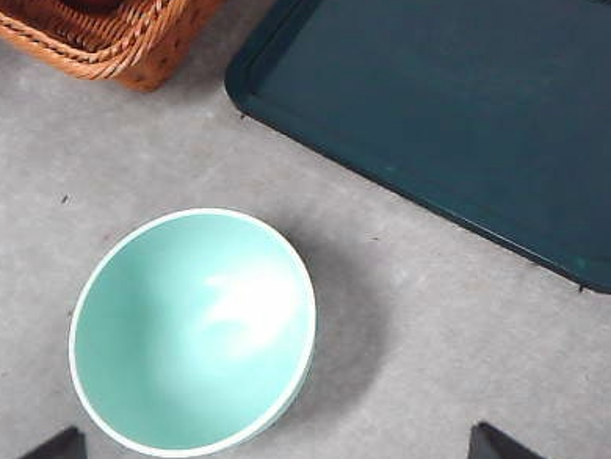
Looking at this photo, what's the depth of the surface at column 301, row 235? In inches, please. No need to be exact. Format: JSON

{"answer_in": 15}

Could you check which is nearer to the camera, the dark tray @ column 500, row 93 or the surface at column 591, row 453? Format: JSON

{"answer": "surface at column 591, row 453"}

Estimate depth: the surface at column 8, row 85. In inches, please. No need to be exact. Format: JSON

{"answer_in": 19}

